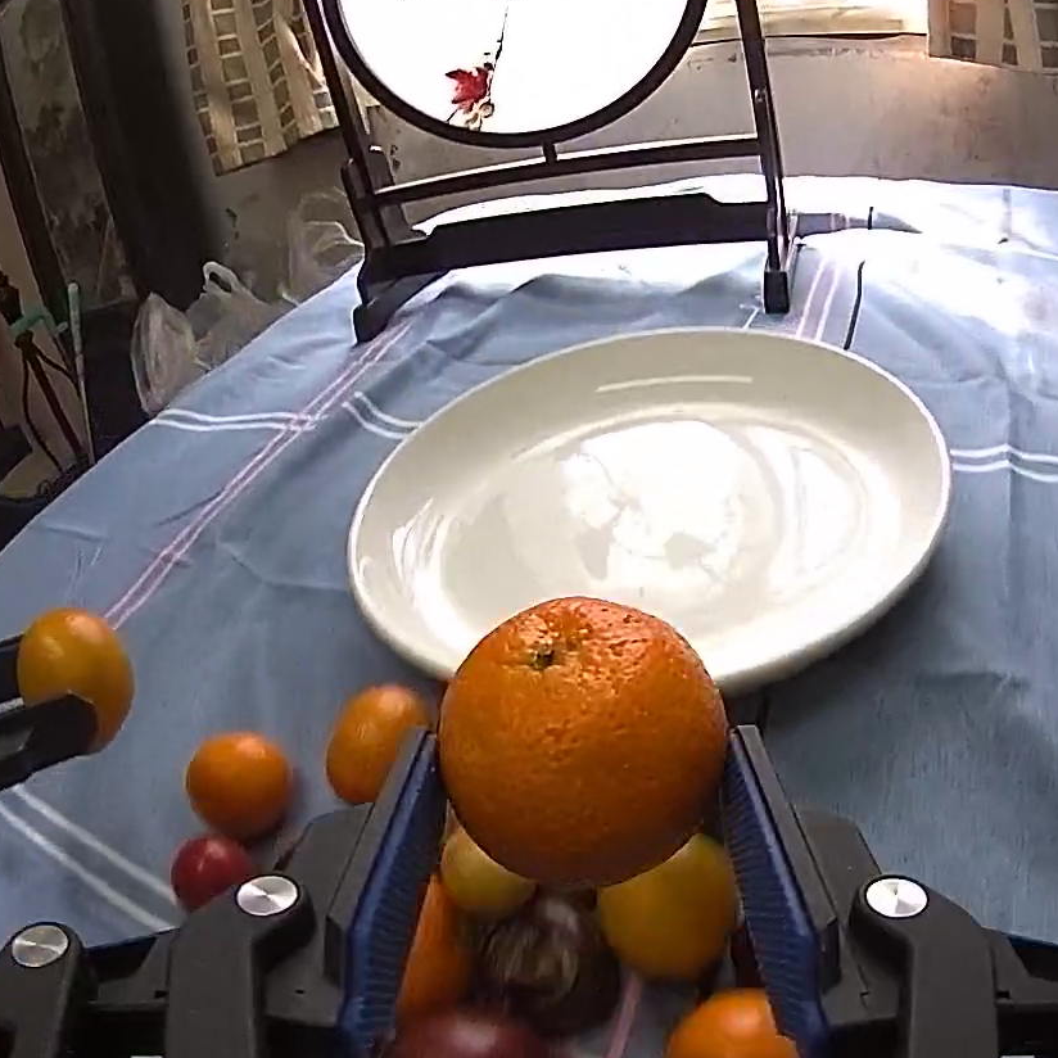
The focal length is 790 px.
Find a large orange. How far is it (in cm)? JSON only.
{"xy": [583, 729], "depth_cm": 10.2}
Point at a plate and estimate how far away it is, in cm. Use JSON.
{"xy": [747, 487], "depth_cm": 35.2}
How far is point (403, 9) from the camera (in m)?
0.50
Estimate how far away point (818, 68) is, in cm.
102.1
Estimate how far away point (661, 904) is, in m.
0.18
